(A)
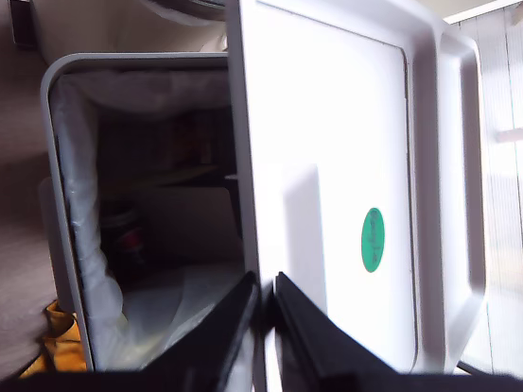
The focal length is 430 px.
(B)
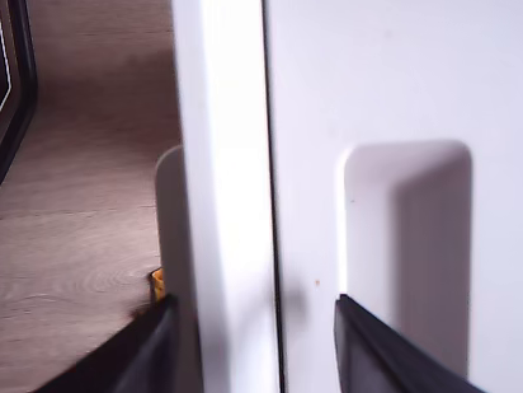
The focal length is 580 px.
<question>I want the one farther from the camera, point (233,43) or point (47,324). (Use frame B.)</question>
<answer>point (47,324)</answer>
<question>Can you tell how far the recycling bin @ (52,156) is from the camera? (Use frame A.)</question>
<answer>0.269 meters</answer>
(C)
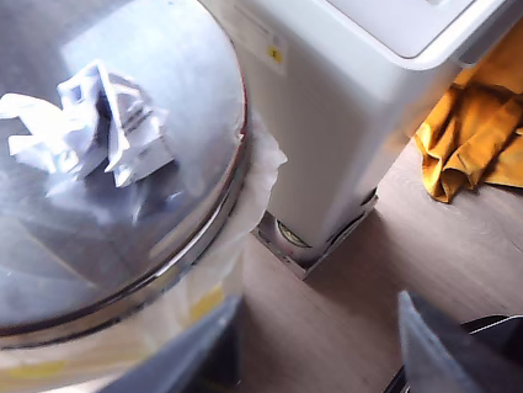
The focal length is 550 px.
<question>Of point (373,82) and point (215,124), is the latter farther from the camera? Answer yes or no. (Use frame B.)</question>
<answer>no</answer>
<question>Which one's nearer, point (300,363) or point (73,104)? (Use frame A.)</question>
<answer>point (300,363)</answer>
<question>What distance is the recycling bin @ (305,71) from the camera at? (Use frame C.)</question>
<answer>0.467 meters</answer>
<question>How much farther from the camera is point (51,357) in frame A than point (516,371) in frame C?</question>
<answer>0.786 meters</answer>
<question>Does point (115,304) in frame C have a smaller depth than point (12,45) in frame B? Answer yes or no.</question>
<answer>yes</answer>
